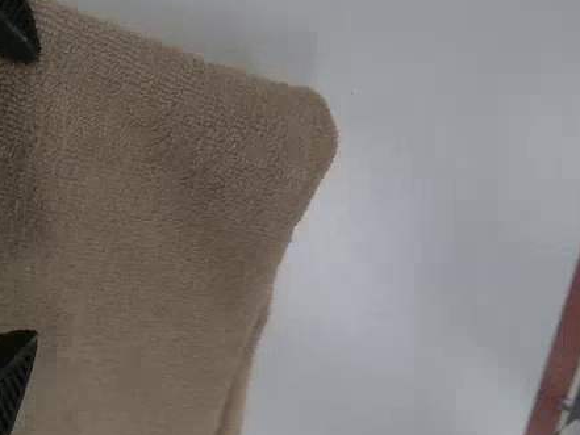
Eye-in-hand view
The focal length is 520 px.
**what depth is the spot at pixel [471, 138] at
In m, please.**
Around 0.358 metres.

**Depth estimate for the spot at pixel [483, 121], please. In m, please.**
Around 0.359 metres.

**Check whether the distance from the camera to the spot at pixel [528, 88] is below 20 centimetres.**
No.

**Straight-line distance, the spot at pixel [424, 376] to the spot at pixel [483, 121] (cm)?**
Around 22.1 centimetres.

